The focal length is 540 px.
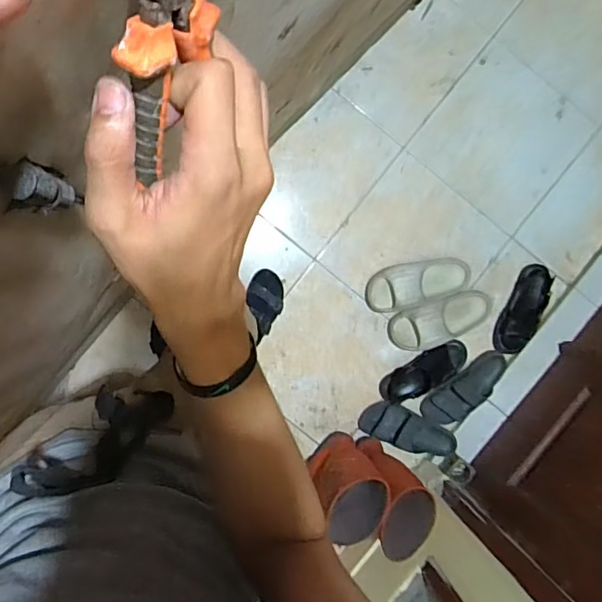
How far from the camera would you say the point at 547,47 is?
5.460 ft

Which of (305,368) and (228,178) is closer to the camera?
(228,178)

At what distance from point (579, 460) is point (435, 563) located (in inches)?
17.14

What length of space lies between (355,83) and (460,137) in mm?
351

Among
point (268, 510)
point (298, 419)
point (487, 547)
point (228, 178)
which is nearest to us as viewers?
point (228, 178)

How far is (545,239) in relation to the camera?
1687 millimetres

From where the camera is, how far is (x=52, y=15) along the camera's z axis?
187 millimetres

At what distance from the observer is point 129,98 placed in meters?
0.223

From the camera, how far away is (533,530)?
4.322 feet

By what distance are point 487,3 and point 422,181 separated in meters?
0.630

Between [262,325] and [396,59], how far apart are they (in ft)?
2.796

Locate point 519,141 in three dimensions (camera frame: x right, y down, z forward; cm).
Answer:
(64.3, -47.6, 165.5)

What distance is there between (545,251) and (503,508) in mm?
742

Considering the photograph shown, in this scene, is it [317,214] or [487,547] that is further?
[317,214]

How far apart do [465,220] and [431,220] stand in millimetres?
100

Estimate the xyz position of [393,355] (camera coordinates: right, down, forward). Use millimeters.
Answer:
(262, 155, 1608)

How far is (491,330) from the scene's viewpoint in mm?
1666

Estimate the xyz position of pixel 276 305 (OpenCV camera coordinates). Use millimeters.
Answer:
(-71, 11, 1503)

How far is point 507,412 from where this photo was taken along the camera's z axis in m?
1.670

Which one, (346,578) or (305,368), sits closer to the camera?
(346,578)

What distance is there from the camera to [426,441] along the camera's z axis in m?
1.631

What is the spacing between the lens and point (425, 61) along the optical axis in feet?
5.179

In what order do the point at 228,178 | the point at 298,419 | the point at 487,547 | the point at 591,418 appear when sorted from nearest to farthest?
the point at 228,178, the point at 487,547, the point at 591,418, the point at 298,419
